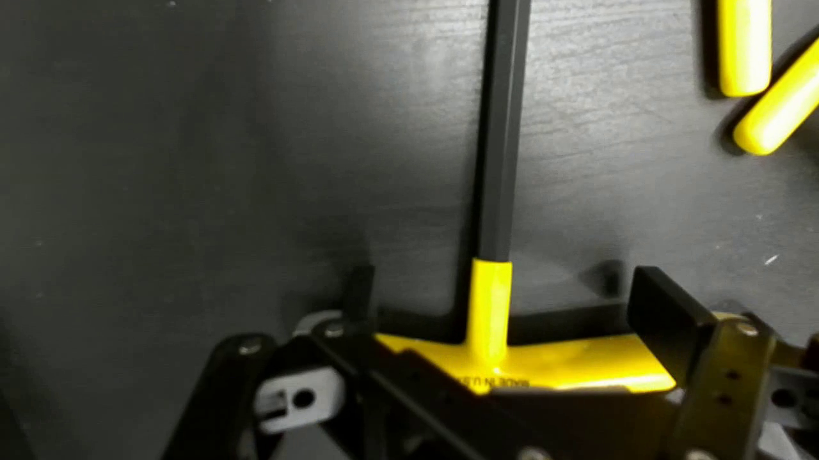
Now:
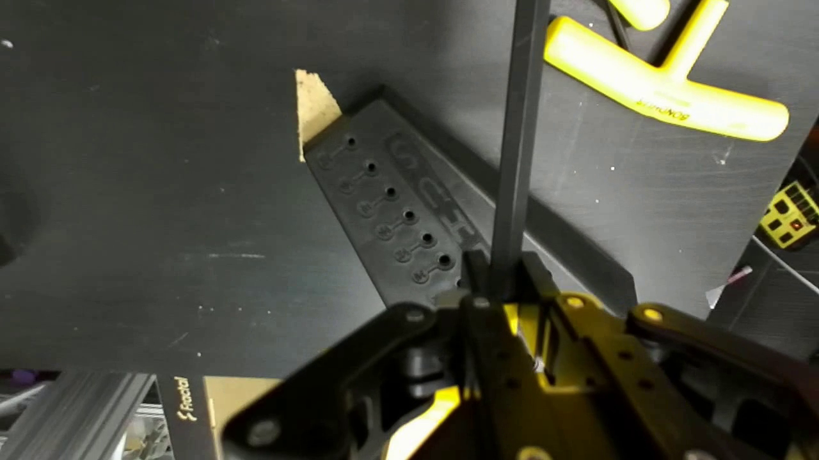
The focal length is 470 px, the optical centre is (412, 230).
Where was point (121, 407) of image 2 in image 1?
out of view
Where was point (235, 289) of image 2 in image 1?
out of view
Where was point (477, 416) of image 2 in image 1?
on the gripper
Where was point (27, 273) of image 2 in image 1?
out of view
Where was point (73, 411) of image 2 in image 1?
out of view
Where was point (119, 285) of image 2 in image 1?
out of view
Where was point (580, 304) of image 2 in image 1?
on the gripper
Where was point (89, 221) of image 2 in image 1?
out of view
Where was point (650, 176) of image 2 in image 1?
out of view
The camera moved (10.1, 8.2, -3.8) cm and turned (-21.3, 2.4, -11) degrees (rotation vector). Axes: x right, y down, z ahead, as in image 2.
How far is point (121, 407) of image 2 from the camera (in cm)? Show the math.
Same point in image 1: out of view, so can't triangulate
Depth: about 39.8 cm
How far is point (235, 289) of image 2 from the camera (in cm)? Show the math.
Same point in image 1: out of view, so can't triangulate
Depth: about 30.0 cm
